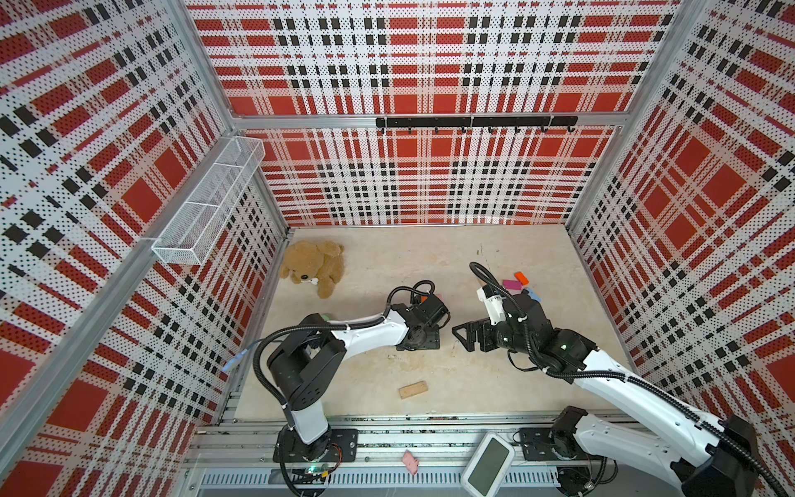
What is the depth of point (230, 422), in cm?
81.1
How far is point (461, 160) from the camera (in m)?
1.048
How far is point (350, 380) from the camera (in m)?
0.857
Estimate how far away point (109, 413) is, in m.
0.556
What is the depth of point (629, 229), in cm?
93.8
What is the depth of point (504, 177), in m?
1.114
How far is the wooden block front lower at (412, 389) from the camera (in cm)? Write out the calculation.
Edge pixels: (398, 393), (427, 385)
Real size ≈ 8.3 cm
Size in pixels = √((427 - 398)² + (393 - 385)²) = 30 px
Focal length ≈ 300 px
Distance = focal length · real size / size in pixels = 300 · 8.3 / 30 = 83.0 cm
